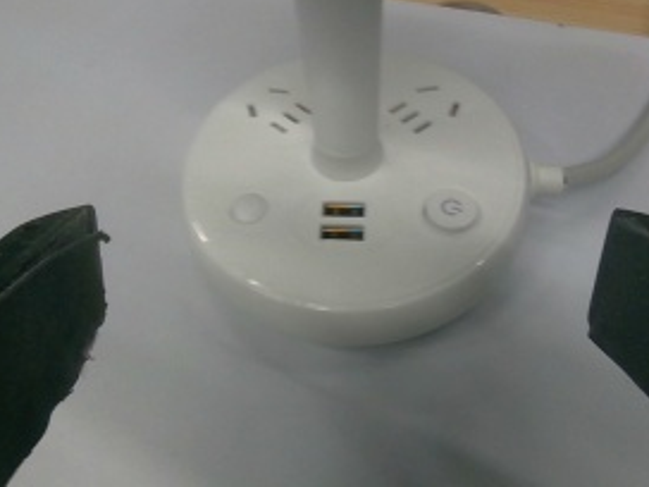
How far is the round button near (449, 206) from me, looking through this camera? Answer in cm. 15.8 cm
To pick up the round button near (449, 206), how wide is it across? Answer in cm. 1.6 cm
